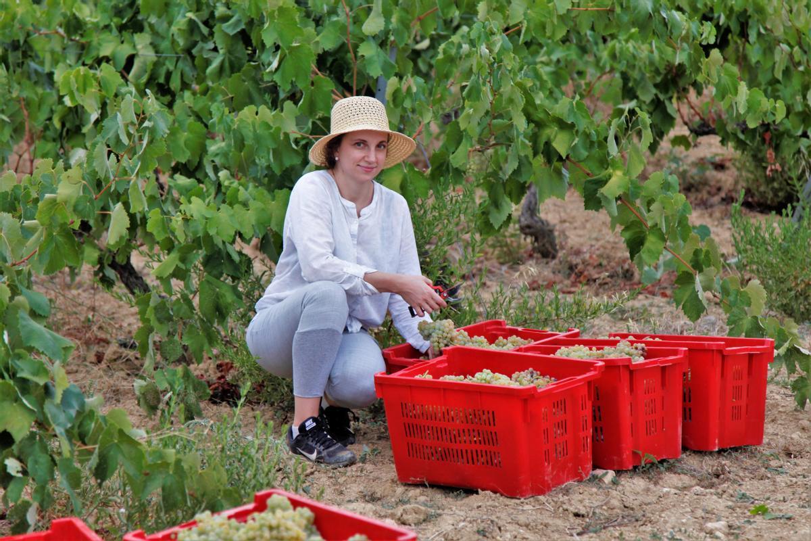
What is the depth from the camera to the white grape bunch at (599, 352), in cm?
586.8
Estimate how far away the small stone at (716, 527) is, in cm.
493.4
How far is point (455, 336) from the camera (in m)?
6.243
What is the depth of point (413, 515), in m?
5.063
